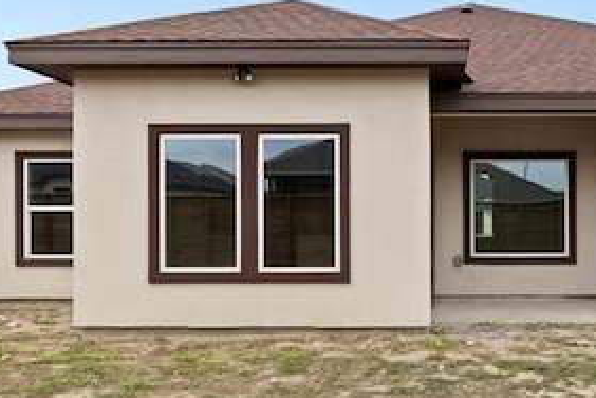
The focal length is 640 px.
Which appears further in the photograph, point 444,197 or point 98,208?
point 444,197

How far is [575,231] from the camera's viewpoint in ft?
29.8

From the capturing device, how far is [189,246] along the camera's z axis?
7580mm

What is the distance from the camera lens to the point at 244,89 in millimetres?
7507

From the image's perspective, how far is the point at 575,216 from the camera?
358 inches

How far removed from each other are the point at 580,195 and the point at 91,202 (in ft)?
21.7

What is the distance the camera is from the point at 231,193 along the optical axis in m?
7.48

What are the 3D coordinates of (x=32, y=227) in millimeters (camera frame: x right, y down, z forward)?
(-3902, 453, 10762)

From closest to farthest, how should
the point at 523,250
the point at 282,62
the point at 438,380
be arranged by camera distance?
the point at 438,380 < the point at 282,62 < the point at 523,250

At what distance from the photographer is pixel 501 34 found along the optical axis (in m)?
10.7

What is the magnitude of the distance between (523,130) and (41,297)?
7746 mm

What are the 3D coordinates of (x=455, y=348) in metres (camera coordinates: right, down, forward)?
(1.61, 1.52, 6.32)

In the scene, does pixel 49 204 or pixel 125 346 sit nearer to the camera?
pixel 125 346

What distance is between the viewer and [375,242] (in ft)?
23.4

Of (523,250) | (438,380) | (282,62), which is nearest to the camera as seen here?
(438,380)

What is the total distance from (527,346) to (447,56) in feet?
10.4

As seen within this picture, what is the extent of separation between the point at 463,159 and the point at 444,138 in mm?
437

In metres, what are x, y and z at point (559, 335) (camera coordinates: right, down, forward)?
(2.90, 1.51, 6.70)

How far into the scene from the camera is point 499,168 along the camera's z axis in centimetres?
941

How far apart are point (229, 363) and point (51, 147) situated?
5.87 metres

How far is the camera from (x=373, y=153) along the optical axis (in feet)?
23.5

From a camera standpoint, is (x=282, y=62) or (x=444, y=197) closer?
(x=282, y=62)

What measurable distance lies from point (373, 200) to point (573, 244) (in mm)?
3873
